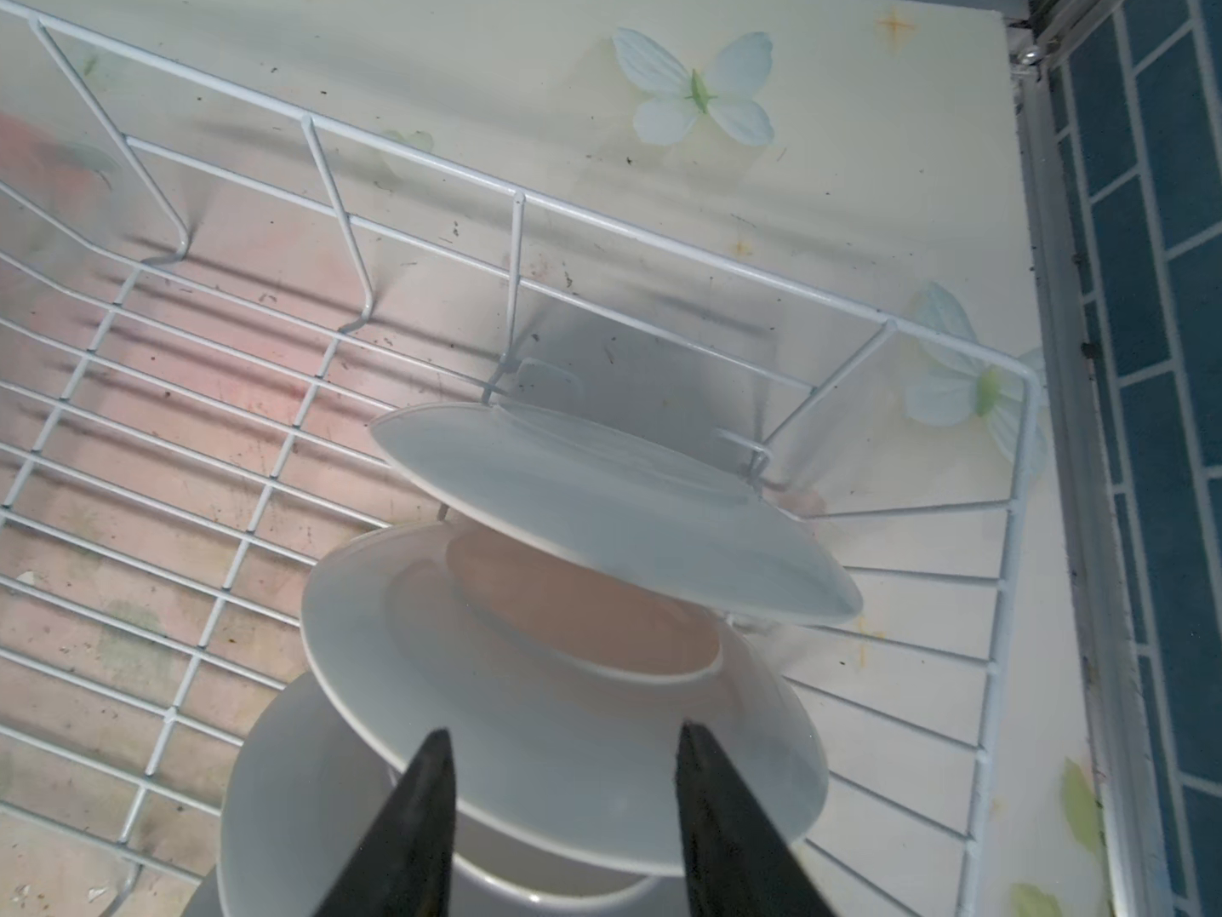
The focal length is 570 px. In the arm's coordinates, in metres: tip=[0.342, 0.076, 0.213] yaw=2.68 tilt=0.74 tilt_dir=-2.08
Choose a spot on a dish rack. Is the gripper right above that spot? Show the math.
Dish rack: at (129, 323)
Where the gripper would land: (538, 652)
Error right in the image: about -0.225 m
Error up in the image: about 0.162 m
Image right, in the arm's axes = (cos(yaw), sin(yaw)) = (cos(2.68), sin(2.68)) = (-0.895, 0.445)
Image up, in the arm's axes = (-sin(yaw), cos(yaw)) = (-0.445, -0.895)
Move = error right * image right + error up * image up = -0.225 * (-0.895, 0.445) + 0.162 * (-0.445, -0.895) = (0.129, -0.245) m
Goal = tip + move = (0.342, 0.076) + (0.129, -0.245) = (0.471, -0.169) m
Distance to move = sqrt(0.129^2 + (-0.245)^2) = 0.277 m
Lined up (within 0.02 m)? 0.277 >= 0.02, so no
